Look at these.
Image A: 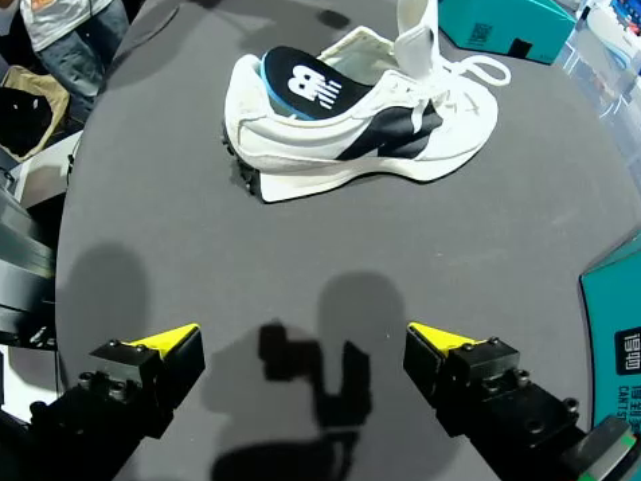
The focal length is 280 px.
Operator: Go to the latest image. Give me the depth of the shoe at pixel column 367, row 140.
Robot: 20.7cm
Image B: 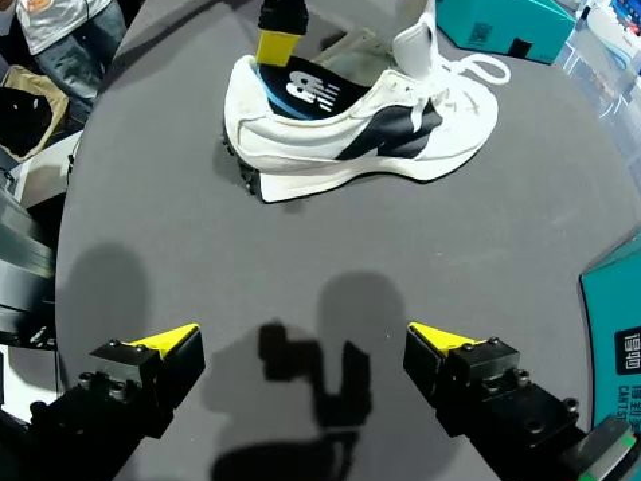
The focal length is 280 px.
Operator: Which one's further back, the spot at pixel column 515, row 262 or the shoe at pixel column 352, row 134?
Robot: The spot at pixel column 515, row 262
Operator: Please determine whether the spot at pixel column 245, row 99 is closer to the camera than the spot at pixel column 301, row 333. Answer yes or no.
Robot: Yes
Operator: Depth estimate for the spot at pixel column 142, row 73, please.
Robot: 33.0cm
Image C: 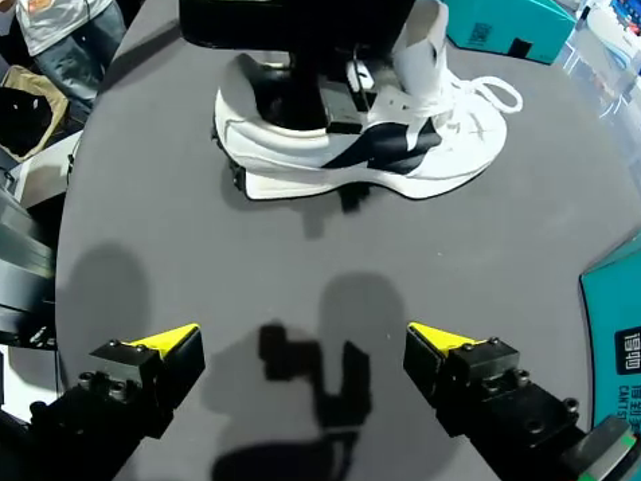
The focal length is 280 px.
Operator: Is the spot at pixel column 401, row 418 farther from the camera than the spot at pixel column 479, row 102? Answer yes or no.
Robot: No
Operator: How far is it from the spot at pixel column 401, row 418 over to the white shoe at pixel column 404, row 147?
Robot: 22.5cm
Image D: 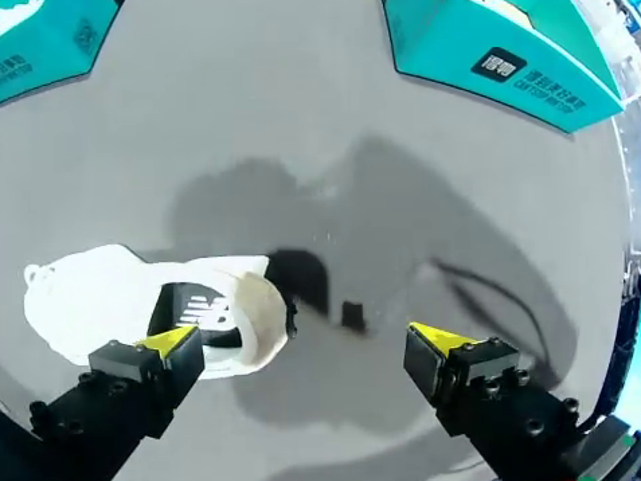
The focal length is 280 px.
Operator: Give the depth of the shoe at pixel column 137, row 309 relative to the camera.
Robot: 24.1cm
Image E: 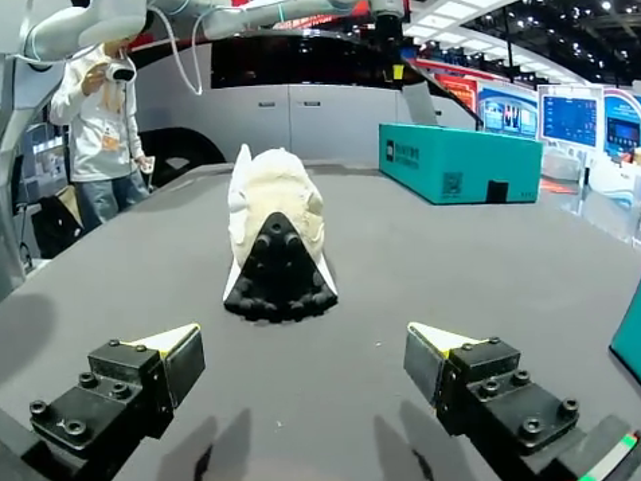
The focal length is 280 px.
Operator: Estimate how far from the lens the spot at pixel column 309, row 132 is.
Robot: 251.5cm
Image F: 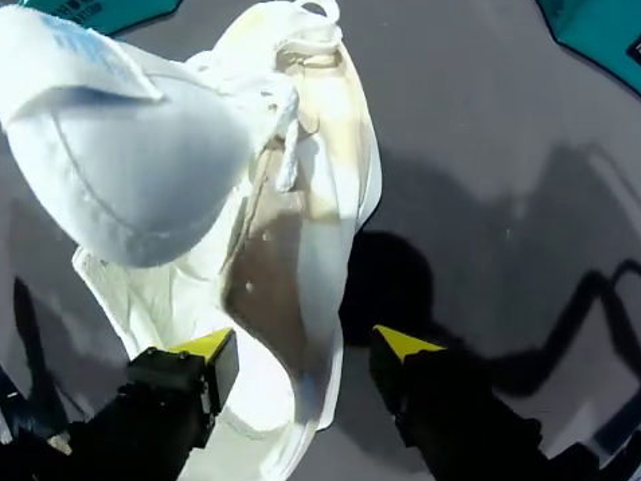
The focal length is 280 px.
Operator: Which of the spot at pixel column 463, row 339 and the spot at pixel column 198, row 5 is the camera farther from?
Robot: The spot at pixel column 198, row 5
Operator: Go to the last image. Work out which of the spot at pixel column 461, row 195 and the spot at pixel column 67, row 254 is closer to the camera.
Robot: The spot at pixel column 461, row 195
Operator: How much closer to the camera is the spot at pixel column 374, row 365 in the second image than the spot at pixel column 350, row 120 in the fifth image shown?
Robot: 229.7cm
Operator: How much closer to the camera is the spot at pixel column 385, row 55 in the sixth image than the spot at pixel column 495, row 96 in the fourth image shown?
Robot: 11.9cm
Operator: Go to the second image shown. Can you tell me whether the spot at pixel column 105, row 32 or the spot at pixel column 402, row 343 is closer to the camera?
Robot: The spot at pixel column 402, row 343
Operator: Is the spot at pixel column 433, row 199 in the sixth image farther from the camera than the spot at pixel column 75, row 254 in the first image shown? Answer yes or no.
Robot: No
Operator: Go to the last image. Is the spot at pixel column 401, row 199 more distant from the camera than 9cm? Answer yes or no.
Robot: Yes
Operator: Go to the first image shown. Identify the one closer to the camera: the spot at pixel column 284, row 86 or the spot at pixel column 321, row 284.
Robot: The spot at pixel column 284, row 86
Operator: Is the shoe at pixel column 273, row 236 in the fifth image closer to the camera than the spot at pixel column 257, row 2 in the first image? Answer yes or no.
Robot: Yes
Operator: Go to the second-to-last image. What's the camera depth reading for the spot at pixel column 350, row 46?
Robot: 224.3cm
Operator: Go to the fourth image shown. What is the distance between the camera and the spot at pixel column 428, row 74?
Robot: 28.0cm
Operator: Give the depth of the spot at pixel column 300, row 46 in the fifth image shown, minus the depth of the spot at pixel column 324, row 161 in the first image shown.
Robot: 198.7cm
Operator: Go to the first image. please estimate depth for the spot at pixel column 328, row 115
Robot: 20.0cm
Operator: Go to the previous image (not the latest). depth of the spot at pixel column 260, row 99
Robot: 235.3cm
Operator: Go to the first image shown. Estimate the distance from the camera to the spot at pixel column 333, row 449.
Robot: 19.1cm
